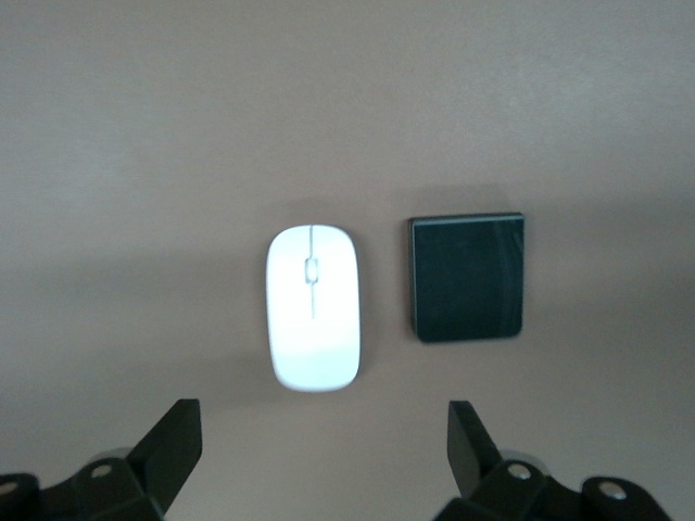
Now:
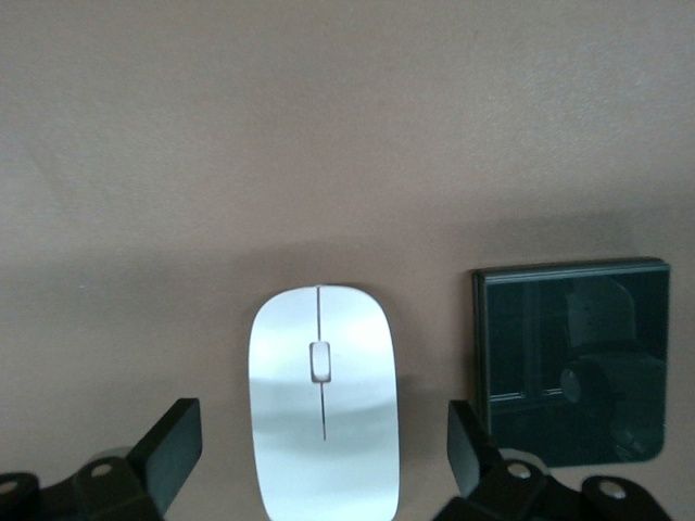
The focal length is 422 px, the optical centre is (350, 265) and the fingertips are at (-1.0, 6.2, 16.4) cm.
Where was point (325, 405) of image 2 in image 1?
[314, 297]
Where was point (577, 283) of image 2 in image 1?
[470, 226]
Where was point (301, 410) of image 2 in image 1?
[299, 302]
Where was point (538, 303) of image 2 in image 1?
[447, 237]
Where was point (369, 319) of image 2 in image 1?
[343, 245]
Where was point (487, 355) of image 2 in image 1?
[414, 270]
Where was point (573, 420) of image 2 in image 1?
[469, 312]
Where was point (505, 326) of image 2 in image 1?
[425, 251]
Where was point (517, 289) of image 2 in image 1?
[433, 228]
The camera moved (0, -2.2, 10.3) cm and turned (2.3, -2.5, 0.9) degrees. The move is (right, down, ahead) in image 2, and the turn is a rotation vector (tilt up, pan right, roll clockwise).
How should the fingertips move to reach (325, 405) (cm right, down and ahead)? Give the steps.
In image 1: (314, 297)
Lens distortion: small
Corrected for the turn = (314, 297) rotated by (-2.3, 2.5, -0.9) degrees = (333, 314)
Disparity in y = 314 - 405 = -91 px
Pixels from centre = 314 - 265 = 49 px
Depth = (focal length * move down - pixels from centre * move ahead) / disparity = (422 * (-2.2) - 49 * 10.3) / (-91) = (-928.4 - 504.7) / (-91) = -1433.1 / (-91) = 15.7 cm
Right of the camera = (x - centre x) * depth / focal length = (325 - 350) * 15.7 / 422 = -0.9 cm
Down from the camera = (y - centre y) * depth / focal length = (405 - 265) * 15.7 / 422 = 5.2 cm
Offset = (right, down, depth) - fingertips = (-0.9, 5.2, 15.7) - (-1.0, 6.2, 16.4) = (0.1, -1.0, -0.7) cm
Would the fingertips close on that exact spot? maybe
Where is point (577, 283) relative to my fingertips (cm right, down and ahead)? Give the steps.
In image 1: (470, 226)
Lens distortion: small
Corrected for the turn = (470, 226) rotated by (-2.3, 2.5, -0.9) degrees = (489, 241)
Disparity in x = 489 - 577 = -88 px
Pixels from centre = 489 - 350 = 139 px
Depth = (focal length * move right - pixels from centre * move ahead) / disparity = (422 * 0 - 139 * 10.3) / (-88) = (0 - 1431.7) / (-88) = -1431.7 / (-88) = 16.3 cm
Right of the camera = (x - centre x) * depth / focal length = (577 - 350) * 16.3 / 422 = 8.8 cm
Down from the camera = (y - centre y) * depth / focal length = (283 - 265) * 16.3 / 422 = 0.7 cm
Offset = (right, down, depth) - fingertips = (8.8, 0.7, 16.3) - (-1.0, 6.2, 16.4) = (9.8, -5.5, -0.1) cm
Would the fingertips close on that exact spot? no
